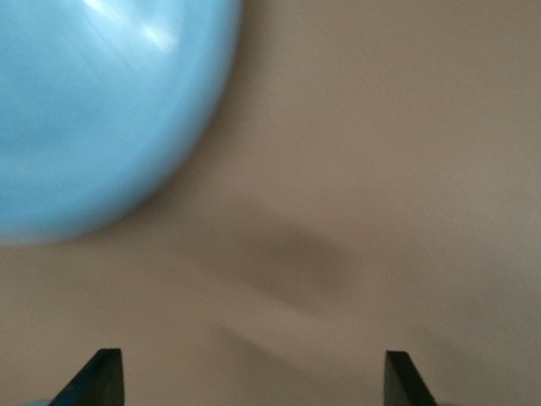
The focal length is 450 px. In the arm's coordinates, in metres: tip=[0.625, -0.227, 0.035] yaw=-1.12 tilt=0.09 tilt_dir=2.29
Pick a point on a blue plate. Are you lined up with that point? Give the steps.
Blue plate: pixel (71, 45)
Going straight down, the gripper lands at: (266, 333)
Error right in the picture ≈ -0.080 m
Error up in the picture ≈ 0.129 m
Picture right, in the arm's axes = (cos(yaw), sin(yaw)) = (cos(-1.12), sin(-1.12)) = (0.436, -0.900)
Picture up, in the arm's axes = (-sin(yaw), cos(yaw)) = (0.900, 0.436)
Move = error right × picture right + error up × picture up = -0.080 × (0.436, -0.900) + 0.129 × (0.900, 0.436) = (0.081, 0.128) m
Target = tip + move = (0.625, -0.227) + (0.081, 0.128) = (0.706, -0.099) m
Length of the move = √(0.081² + 0.128²) = 0.151 m
Lined up (within 0.02 m)? 0.151 ≥ 0.02, so no
